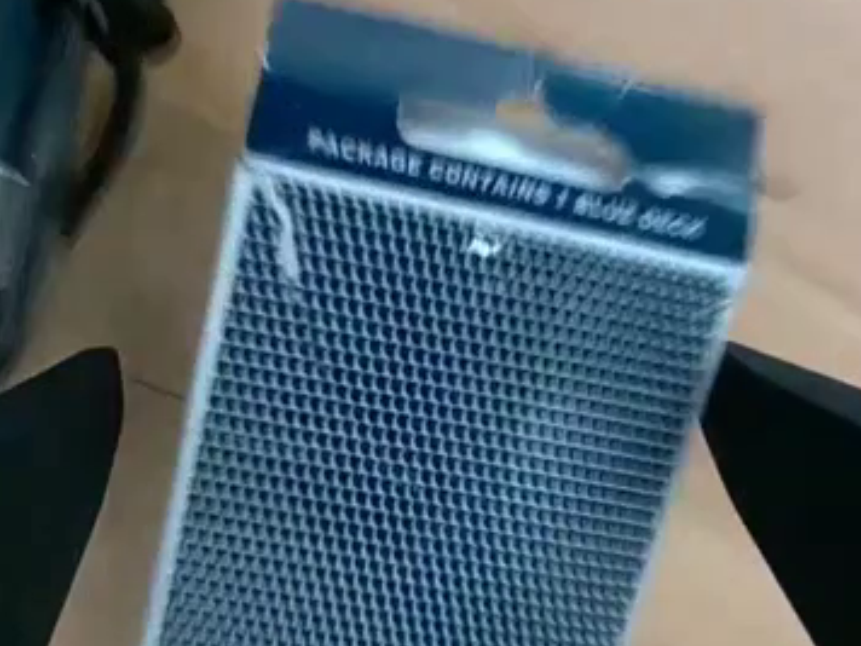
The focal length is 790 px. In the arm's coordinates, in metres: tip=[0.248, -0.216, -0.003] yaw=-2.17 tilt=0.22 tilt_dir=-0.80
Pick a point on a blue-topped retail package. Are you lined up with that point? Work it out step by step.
Blue-topped retail package: pixel (499, 342)
Where the gripper would land: (417, 380)
Gap right in the picture ≈ 0.006 m
Gap up in the picture ≈ 0.011 m
Picture right, in the arm's axes = (cos(yaw), sin(yaw)) = (cos(-2.17), sin(-2.17)) = (-0.564, -0.826)
Picture up, in the arm's axes = (-sin(yaw), cos(yaw)) = (0.826, -0.564)
Move = gap right * picture right + gap up * picture up = 0.006 * (-0.564, -0.826) + 0.011 * (0.826, -0.564) = (0.006, -0.011) m
Target = tip + move = (0.248, -0.216) + (0.006, -0.011) = (0.254, -0.227) m
Length of the move = sqrt(0.006^2 + (-0.011)^2) = 0.013 m
Lined up (within 0.02 m)? 0.013 < 0.02, so yes
